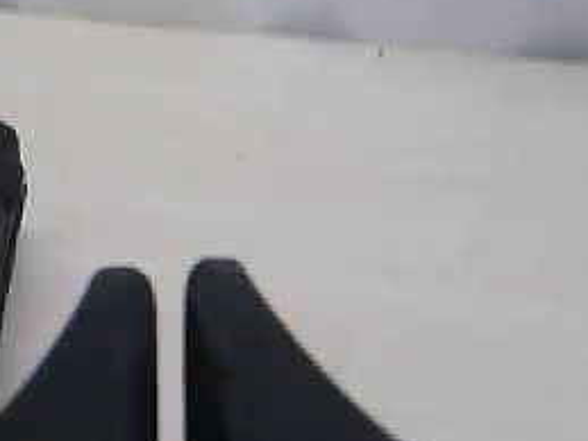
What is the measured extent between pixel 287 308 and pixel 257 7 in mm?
311

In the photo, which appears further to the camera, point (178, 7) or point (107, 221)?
point (178, 7)

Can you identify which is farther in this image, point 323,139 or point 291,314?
point 323,139

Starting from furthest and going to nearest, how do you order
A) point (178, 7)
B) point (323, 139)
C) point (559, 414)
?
1. point (178, 7)
2. point (323, 139)
3. point (559, 414)

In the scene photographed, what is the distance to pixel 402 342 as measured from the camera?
1.532 ft

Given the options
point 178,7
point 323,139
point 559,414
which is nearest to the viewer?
point 559,414

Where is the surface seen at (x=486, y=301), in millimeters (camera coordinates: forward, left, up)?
(501, -80, -33)

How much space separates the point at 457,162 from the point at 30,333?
262 mm

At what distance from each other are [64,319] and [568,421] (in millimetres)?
191

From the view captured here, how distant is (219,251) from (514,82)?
0.919 feet

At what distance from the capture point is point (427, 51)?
71.8 cm

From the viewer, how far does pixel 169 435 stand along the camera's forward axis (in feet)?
1.311

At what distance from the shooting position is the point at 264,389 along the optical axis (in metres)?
0.090

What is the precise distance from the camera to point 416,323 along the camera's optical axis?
47.8 cm

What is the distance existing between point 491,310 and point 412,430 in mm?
87

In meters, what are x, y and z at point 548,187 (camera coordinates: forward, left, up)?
(0.595, -0.126, 0.018)

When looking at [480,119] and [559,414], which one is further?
[480,119]

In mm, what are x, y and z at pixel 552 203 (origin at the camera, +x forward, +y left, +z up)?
(580, -125, 10)

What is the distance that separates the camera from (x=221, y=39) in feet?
2.235

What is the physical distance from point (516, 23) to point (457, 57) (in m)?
0.061

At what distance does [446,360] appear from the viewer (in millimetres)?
463

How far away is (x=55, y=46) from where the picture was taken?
0.632 m

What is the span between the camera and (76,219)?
49.2cm
